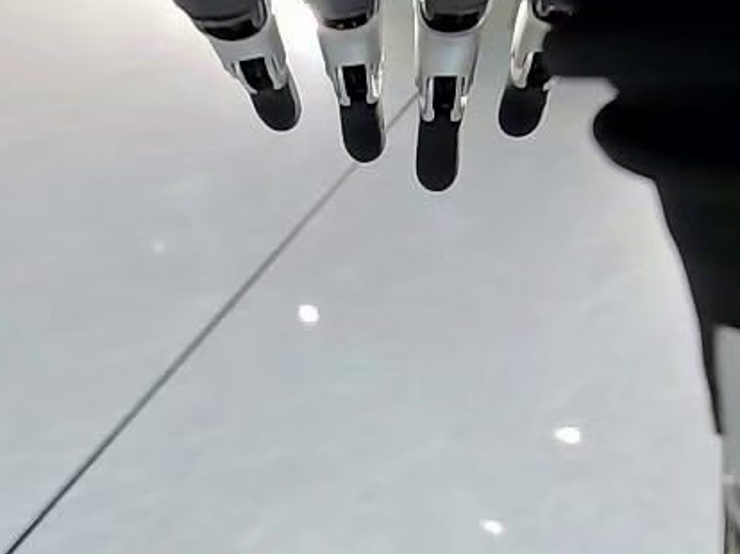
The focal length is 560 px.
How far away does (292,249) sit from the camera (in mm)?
701

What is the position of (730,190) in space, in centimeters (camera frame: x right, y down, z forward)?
(3.5, -0.8, 5.3)

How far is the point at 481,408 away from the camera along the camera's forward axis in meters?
0.577

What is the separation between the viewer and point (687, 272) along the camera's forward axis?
0.066 m

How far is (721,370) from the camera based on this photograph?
0.228 ft

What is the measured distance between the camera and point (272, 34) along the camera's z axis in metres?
0.108

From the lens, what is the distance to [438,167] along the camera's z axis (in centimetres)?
18.6

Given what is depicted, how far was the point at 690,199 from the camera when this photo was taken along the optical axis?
0.184ft

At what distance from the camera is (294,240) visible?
0.710 metres

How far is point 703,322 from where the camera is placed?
6.7 cm
